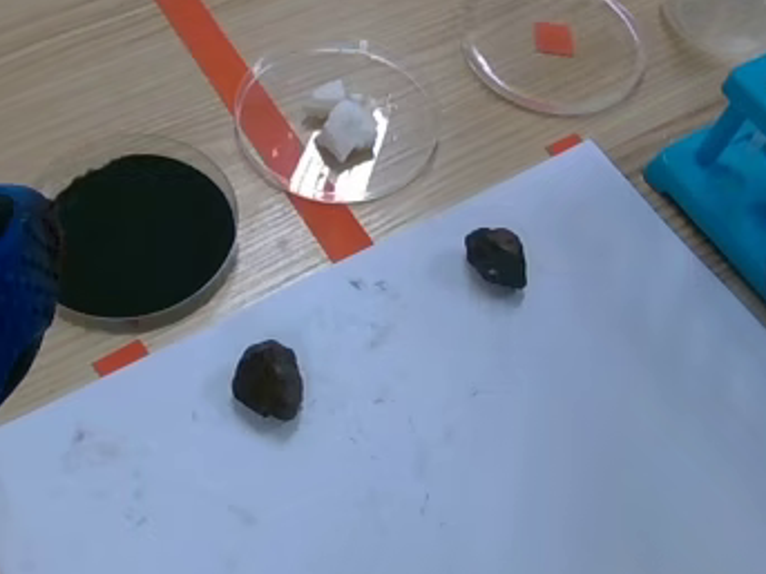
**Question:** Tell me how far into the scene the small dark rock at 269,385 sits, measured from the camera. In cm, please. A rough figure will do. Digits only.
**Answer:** 32

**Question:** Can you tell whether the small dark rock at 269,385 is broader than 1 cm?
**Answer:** Yes.

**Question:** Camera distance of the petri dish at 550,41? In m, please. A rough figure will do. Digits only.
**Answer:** 0.44

